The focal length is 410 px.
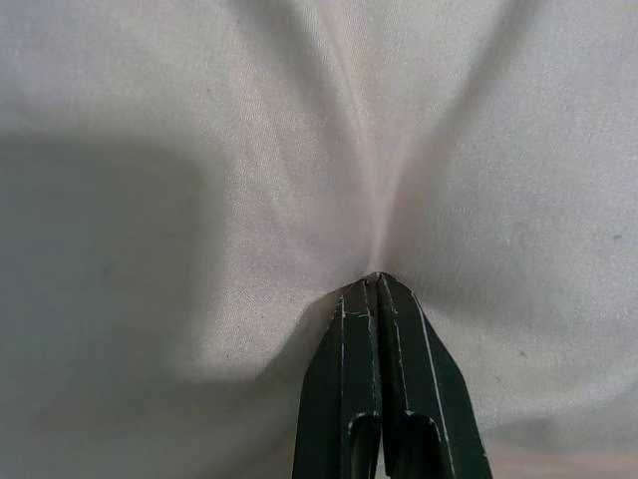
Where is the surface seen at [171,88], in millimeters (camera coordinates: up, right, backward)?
(27, -27, -71)

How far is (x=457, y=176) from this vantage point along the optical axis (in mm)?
90

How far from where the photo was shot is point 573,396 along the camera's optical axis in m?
0.104

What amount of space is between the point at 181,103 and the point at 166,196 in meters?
0.018

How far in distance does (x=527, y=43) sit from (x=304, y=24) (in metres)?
0.047

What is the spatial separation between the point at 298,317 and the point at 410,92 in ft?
0.183

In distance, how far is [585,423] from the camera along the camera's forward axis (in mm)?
107

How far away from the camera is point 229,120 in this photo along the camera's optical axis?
0.252 feet

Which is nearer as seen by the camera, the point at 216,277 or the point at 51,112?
the point at 51,112

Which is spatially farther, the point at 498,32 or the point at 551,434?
the point at 551,434

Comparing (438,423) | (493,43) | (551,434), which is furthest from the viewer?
(551,434)

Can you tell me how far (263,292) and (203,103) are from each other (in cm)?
4.1

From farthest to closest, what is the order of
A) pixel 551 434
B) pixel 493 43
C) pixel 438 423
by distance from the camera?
pixel 551 434 > pixel 493 43 > pixel 438 423

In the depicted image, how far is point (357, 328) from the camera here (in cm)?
8.0

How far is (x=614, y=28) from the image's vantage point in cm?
8.2

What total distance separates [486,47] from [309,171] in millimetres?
45

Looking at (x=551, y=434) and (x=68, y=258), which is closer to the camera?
(x=68, y=258)

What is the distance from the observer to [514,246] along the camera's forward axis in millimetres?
92

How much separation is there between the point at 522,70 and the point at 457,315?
5.8 centimetres

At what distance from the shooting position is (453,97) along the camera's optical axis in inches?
3.38

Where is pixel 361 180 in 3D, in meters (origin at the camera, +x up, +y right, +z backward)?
(0.013, 0.008, -0.090)

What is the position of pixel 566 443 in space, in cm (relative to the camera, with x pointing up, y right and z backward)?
(-5.7, 6.7, -11.1)

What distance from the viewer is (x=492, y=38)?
0.275ft
